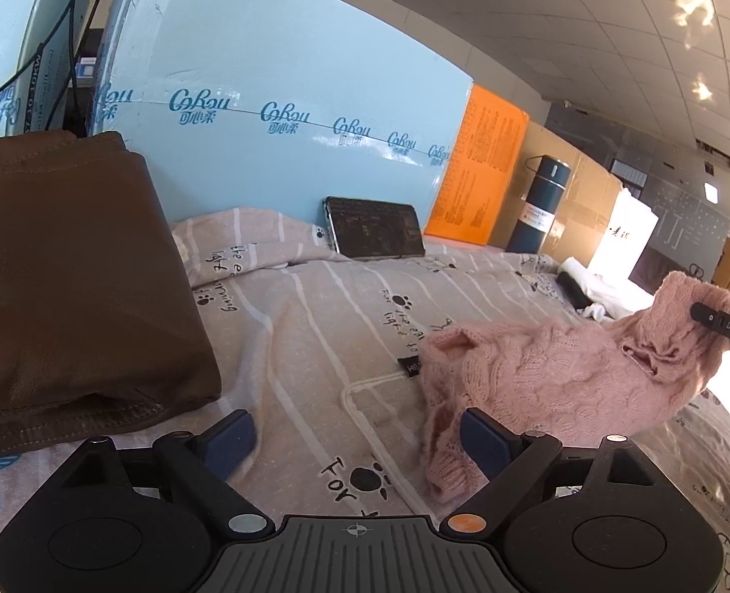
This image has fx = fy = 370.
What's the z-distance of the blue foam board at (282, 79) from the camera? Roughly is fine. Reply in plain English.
The camera is 29 centimeters from the blue foam board at (282, 79).
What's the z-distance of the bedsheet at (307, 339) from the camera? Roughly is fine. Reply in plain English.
The camera is 23 centimeters from the bedsheet at (307, 339).
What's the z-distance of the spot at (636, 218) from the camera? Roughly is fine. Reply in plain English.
The camera is 87 centimeters from the spot at (636, 218).
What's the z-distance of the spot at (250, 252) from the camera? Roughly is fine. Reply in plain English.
The camera is 29 centimeters from the spot at (250, 252).
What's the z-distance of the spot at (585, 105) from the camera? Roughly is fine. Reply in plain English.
The camera is 451 centimeters from the spot at (585, 105).
